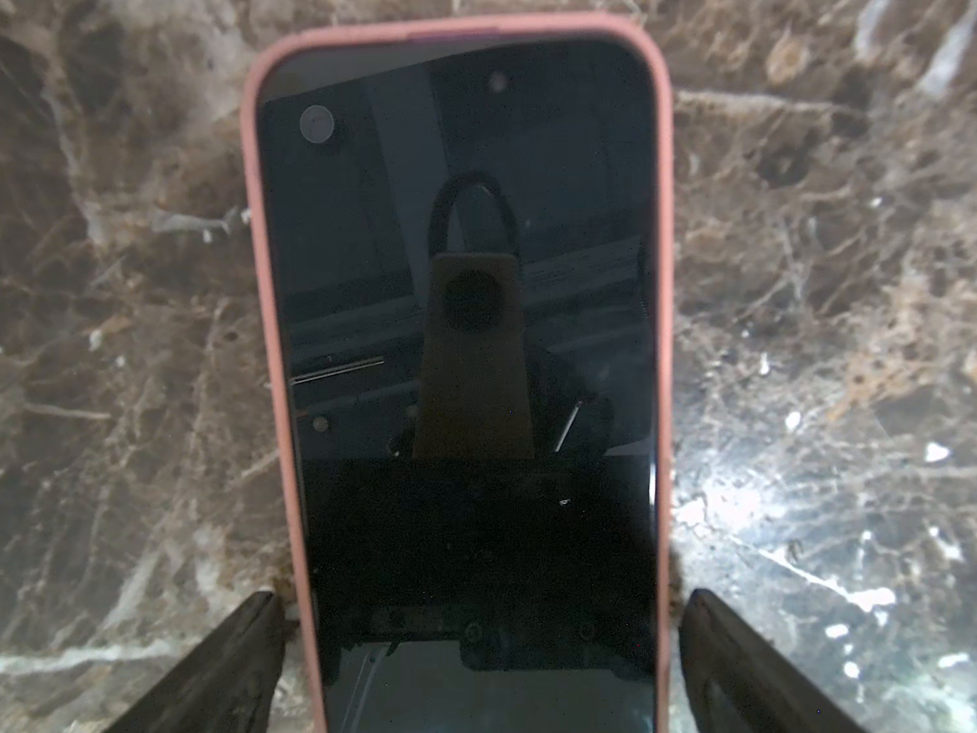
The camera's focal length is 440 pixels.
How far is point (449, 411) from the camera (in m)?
0.087
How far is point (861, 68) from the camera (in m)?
0.086
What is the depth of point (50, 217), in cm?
8.7
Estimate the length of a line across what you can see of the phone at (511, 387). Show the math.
True size: about 7.9 cm
Edges: (273, 390), (669, 386)
Apparent size = sqrt((669 - 273)^2 + (390 - 386)^2) = 396 px
